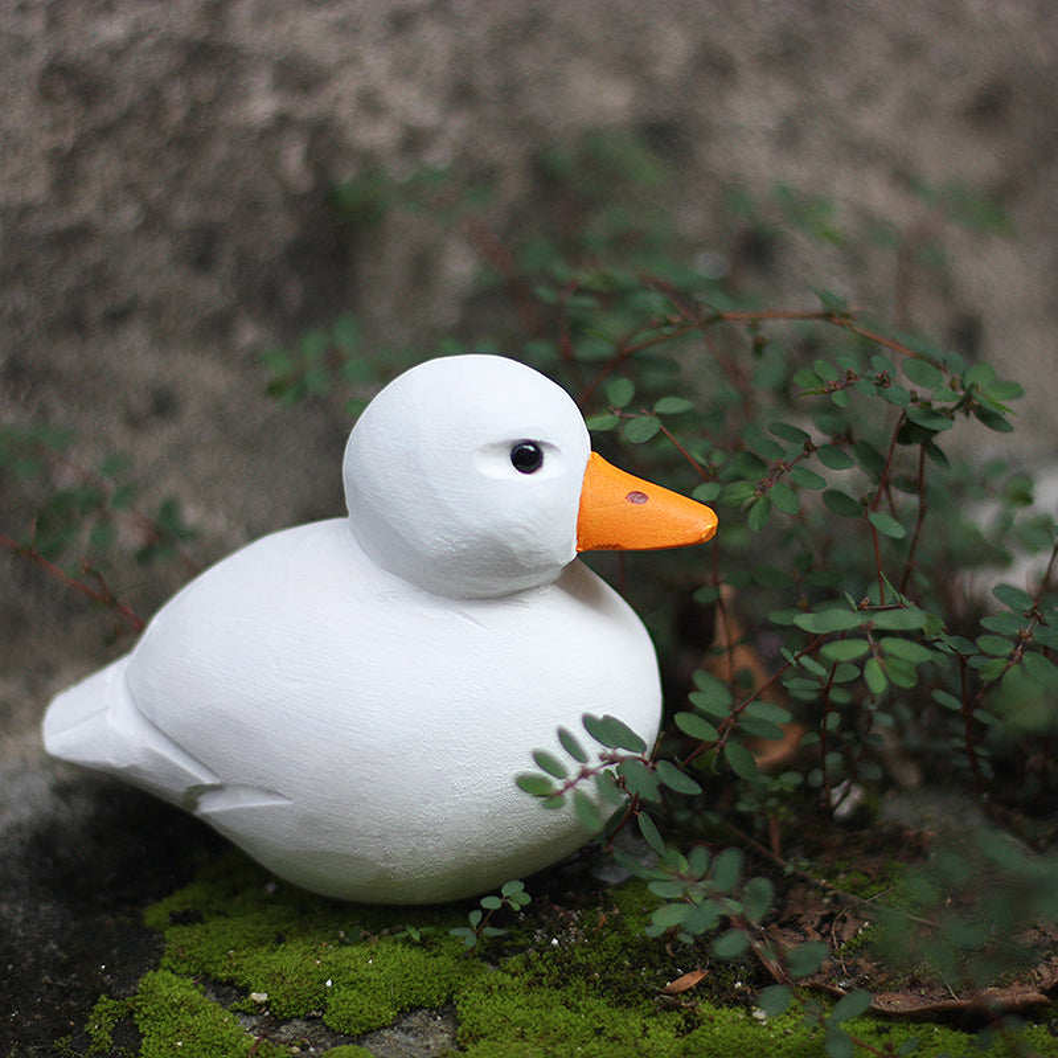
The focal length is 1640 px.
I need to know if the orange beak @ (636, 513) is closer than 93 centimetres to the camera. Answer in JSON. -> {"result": true}
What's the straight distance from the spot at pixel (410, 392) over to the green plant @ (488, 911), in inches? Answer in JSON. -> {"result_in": 5.1}
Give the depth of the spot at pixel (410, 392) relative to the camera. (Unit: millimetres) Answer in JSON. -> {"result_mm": 378}
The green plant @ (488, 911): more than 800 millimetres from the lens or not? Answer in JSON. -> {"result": false}
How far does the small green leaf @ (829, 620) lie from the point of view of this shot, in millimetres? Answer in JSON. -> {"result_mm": 348}
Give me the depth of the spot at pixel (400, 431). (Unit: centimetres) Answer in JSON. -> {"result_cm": 37.5}
